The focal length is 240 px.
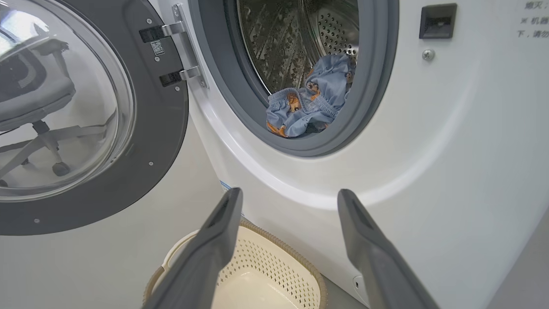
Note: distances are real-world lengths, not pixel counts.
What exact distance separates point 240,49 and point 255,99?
3.61 inches

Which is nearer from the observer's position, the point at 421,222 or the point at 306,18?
the point at 421,222

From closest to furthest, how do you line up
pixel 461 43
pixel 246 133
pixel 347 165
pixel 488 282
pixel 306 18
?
1. pixel 461 43
2. pixel 488 282
3. pixel 347 165
4. pixel 246 133
5. pixel 306 18

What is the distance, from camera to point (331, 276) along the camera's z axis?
39.7cm

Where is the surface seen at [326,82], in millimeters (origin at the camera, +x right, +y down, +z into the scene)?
(75, -103, 343)

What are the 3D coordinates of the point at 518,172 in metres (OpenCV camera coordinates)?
(0.151, 0.011, 0.140)

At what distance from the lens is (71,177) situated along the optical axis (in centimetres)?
40.9

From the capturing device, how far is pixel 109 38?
361 millimetres

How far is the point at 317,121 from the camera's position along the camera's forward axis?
351 mm

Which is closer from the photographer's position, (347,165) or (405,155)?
(405,155)

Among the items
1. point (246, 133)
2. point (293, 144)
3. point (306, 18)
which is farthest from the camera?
point (306, 18)

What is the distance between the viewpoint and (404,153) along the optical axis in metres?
0.212

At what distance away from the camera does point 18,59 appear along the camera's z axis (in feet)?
1.045

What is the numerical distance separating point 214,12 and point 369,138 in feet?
1.000

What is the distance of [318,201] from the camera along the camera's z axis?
33.9 centimetres

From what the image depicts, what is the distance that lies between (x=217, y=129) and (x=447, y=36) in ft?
1.284

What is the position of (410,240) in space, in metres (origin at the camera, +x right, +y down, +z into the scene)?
(0.135, 0.085, 0.233)

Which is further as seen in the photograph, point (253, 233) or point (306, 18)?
point (306, 18)

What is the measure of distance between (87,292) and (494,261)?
2.396ft

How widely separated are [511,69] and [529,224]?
103 mm

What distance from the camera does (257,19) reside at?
44.7 centimetres

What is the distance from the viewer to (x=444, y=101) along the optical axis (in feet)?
0.547

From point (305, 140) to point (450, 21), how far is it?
19.7 centimetres
